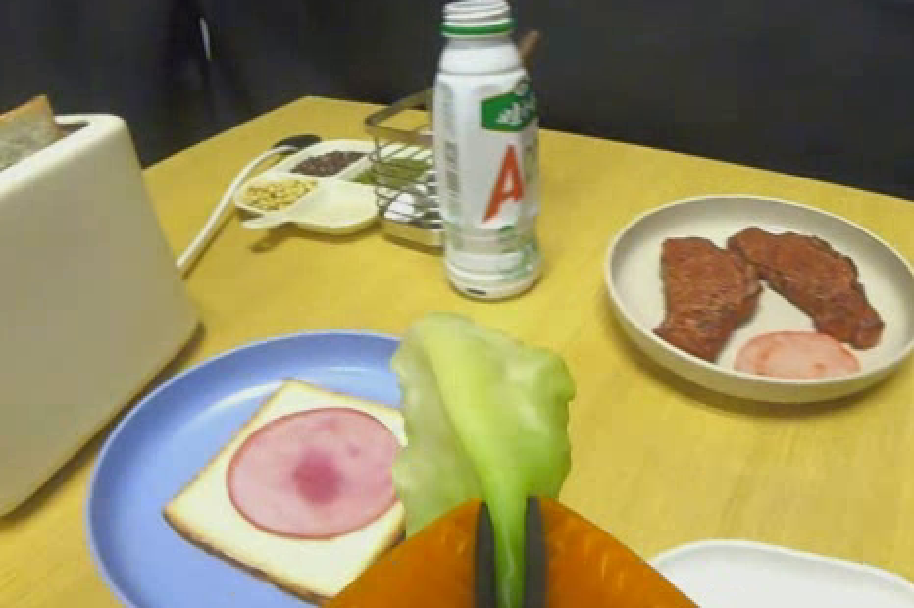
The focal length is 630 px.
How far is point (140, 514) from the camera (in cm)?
22.9
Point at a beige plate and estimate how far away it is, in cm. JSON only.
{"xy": [765, 295], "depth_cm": 38.1}
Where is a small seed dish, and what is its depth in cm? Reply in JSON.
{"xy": [306, 197], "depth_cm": 51.4}
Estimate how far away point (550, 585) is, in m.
0.097
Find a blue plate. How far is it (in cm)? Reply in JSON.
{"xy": [153, 467], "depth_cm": 25.6}
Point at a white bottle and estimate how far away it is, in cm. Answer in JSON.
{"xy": [487, 153], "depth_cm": 36.0}
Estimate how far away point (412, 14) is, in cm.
74.1
